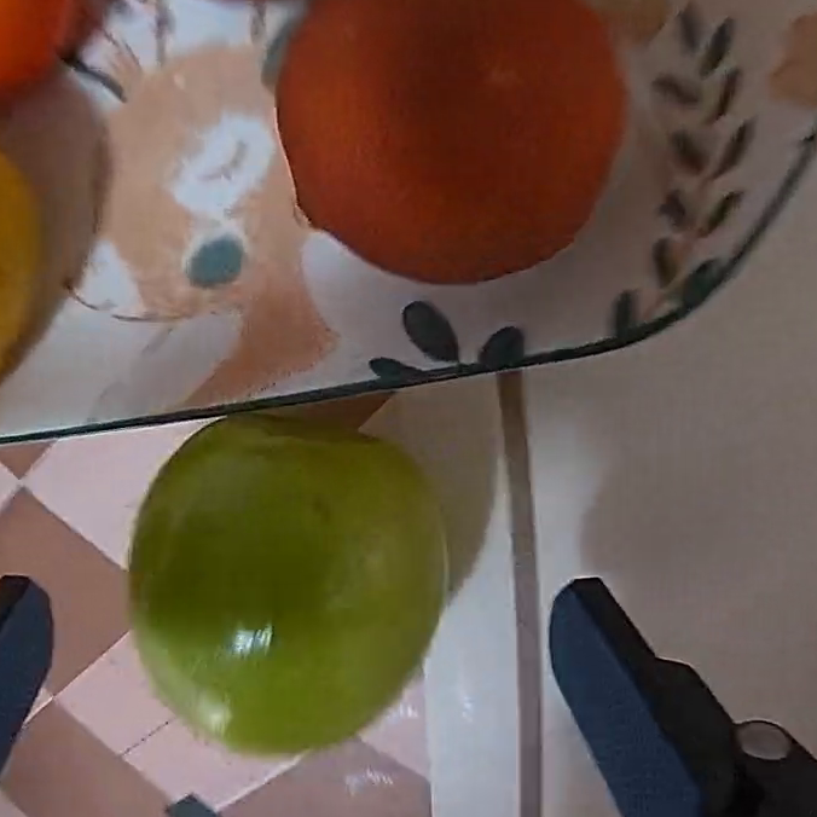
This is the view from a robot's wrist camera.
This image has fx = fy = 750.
Operator: I need the width of the green apple @ (287, 556). Report lengths in metres. A rough figure will do. Format: JSON
Robot: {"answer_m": 0.05}
Operator: Please compute the straight-line distance between the green apple @ (287, 556) and the oval patterned plate @ (192, 289). Report lengths in metres. A rough figure will do. Format: JSON
Robot: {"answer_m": 0.07}
Operator: How far does the camera sit from the green apple @ (287, 556) (metres)? A rough figure will do. Format: JSON
Robot: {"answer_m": 0.11}
